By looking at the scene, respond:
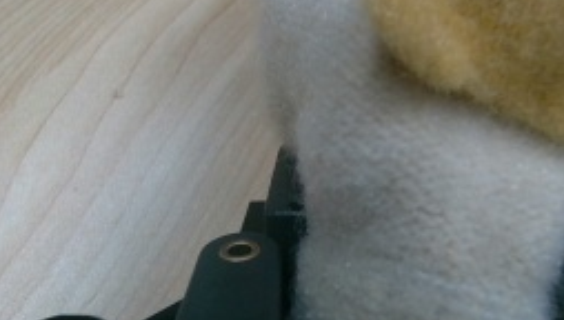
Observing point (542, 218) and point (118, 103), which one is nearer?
point (542, 218)

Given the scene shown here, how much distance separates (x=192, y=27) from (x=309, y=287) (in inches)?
6.45

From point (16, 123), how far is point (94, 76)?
31 millimetres

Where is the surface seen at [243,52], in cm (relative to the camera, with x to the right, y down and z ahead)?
(-1.5, -4.5, 20.8)

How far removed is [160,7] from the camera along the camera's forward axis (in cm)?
21.6

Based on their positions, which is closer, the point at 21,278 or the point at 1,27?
the point at 21,278

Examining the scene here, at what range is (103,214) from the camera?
16.0cm

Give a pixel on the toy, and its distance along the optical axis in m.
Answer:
[427, 252], 0.059 m

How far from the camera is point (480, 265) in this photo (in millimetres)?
57

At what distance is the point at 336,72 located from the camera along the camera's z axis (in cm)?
6.6

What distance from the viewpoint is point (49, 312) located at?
14.2 cm

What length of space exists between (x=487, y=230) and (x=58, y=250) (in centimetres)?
13.3

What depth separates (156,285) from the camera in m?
0.149

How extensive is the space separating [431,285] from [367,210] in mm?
13

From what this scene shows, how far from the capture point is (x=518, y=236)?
57 mm

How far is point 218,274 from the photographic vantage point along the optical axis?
0.241 ft

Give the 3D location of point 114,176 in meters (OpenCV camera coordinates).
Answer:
(-0.055, 0.006, 0.168)

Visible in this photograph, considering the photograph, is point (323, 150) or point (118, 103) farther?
point (118, 103)
